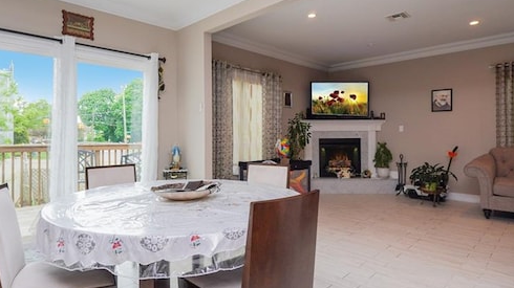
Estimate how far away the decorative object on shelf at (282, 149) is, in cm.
493.4
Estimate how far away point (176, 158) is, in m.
4.04
